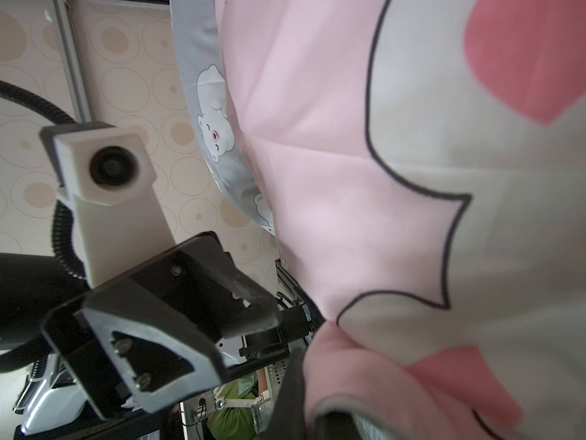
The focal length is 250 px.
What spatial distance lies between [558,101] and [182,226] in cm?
78.6

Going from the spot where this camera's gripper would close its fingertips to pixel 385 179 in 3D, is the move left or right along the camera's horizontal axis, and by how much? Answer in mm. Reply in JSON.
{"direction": "right", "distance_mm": 17}

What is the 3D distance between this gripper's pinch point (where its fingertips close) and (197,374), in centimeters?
5.7

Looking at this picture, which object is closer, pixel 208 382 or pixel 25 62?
pixel 208 382

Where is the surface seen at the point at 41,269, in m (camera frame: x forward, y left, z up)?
(0.189, 0.179, -0.033)

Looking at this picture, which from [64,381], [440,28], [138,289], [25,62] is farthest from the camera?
[25,62]

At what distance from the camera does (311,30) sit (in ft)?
0.232

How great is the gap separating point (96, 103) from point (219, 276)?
76.2 centimetres

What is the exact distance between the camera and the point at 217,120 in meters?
0.395

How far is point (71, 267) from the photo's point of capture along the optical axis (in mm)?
181

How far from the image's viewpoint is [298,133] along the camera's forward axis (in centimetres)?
8.5

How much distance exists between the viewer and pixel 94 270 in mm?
152

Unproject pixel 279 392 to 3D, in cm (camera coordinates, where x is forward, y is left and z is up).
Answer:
(7.0, 0.4, -4.5)

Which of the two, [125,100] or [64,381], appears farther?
[125,100]

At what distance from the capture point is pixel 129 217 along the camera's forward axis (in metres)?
0.156

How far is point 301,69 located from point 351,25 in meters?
0.021

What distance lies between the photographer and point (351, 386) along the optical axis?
6.7 centimetres

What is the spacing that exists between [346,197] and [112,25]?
0.892 metres

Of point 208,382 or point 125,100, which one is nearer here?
point 208,382

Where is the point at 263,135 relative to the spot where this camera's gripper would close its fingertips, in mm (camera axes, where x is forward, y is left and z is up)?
(15, 20, 85)

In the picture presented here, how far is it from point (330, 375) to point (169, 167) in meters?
0.759

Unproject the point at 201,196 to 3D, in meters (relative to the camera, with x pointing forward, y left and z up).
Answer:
(0.747, 0.267, 0.065)

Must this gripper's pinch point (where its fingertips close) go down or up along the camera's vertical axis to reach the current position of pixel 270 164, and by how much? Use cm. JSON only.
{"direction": "up", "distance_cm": 7.4}

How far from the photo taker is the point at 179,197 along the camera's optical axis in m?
0.731

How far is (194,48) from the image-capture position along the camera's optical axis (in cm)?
39.0

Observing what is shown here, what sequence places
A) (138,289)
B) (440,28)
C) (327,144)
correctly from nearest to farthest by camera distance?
(440,28) < (327,144) < (138,289)

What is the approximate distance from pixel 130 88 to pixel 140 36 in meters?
0.131
